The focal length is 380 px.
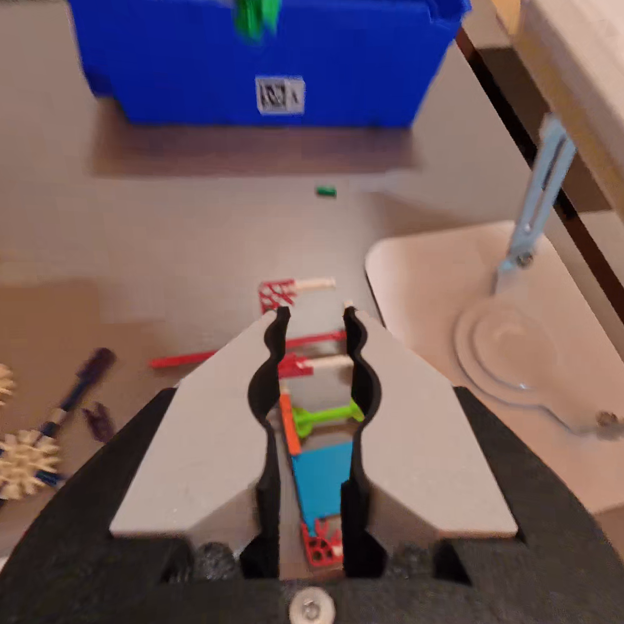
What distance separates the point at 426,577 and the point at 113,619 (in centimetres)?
4.3

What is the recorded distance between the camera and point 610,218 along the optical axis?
14.19 inches

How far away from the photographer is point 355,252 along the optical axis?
1.043 feet

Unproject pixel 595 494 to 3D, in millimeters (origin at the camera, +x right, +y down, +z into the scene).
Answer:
(183, 119, 231)

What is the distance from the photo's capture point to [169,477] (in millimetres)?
69

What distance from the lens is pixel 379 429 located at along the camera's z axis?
79 mm

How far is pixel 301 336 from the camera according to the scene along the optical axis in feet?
0.905

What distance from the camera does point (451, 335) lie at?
0.927ft

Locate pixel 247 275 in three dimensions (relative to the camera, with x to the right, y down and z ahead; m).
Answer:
(-0.048, -0.024, 0.298)

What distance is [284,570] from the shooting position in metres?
0.201

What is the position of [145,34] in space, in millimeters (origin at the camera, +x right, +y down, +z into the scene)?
(-118, -195, 300)

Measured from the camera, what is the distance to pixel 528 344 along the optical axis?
0.899ft

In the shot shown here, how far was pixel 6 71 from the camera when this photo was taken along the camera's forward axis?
0.386 m
